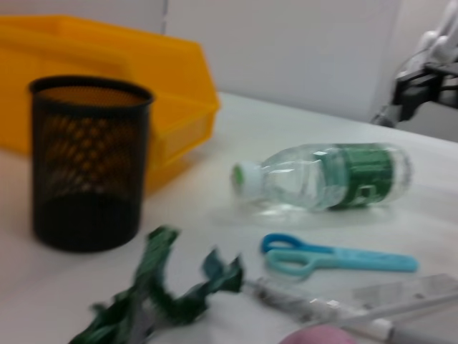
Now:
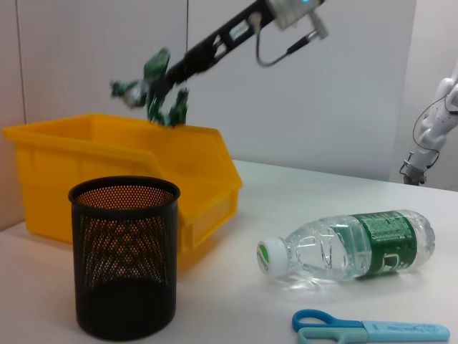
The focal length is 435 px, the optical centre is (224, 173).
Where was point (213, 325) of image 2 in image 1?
[180, 242]
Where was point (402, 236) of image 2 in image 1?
[380, 168]
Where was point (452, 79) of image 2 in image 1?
[436, 32]
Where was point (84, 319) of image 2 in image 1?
[40, 229]
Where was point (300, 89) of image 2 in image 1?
[287, 17]
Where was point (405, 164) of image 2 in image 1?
[379, 115]
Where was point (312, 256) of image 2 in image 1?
[286, 182]
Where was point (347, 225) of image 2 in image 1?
[327, 153]
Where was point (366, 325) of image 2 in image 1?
[336, 251]
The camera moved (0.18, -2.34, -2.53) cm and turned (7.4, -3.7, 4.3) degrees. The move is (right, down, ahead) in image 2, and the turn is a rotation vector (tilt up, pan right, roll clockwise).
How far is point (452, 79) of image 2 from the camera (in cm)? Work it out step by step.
Same point in image 1: (436, 32)
Lens distortion: small
With the camera's turn undone = (436, 32) rotated by (-7.4, 3.7, -4.3) degrees = (454, 72)
Disparity in y = 72 - 79 = -7 px, too small to triangulate
Depth ≈ 191.2 cm
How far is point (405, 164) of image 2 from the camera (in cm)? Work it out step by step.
Same point in image 1: (379, 115)
Lens distortion: small
With the camera's turn undone = (379, 115) rotated by (-7.4, 3.7, -4.3) degrees = (407, 158)
Disparity in y = 158 - 164 = -6 px, too small to triangulate
Depth ≈ 193.9 cm
